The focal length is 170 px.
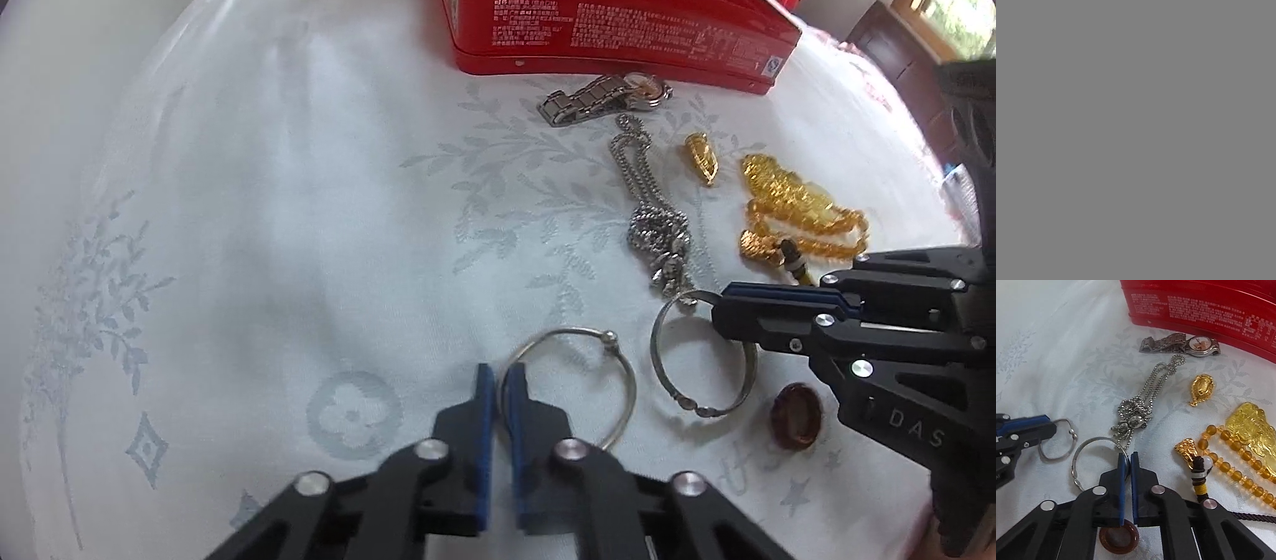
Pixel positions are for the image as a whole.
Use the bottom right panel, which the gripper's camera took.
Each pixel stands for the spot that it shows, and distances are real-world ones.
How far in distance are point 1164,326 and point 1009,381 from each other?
10.16 inches

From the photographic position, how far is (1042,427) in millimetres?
136

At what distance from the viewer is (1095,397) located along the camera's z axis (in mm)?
159

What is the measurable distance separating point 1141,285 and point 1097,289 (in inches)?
9.45

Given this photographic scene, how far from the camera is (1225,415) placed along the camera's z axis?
125 millimetres

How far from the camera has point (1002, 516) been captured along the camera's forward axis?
0.123 metres

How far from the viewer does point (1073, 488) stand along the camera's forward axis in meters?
0.125

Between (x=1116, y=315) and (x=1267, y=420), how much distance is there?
0.774 feet

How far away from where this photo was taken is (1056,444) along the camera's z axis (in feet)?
0.480

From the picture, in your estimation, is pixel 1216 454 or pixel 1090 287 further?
pixel 1090 287

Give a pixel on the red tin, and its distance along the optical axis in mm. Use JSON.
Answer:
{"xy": [1222, 312], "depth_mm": 122}

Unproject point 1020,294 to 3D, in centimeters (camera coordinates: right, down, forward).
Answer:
(-35.3, -38.9, 31.3)

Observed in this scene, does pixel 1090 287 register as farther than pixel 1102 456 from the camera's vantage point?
Yes

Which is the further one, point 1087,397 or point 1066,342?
point 1066,342

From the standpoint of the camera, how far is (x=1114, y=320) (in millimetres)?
210

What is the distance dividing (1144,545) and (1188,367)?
15.7 centimetres

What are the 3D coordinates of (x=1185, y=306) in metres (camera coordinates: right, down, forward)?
(0.053, -0.115, 0.137)

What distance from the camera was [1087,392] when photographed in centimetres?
16.3
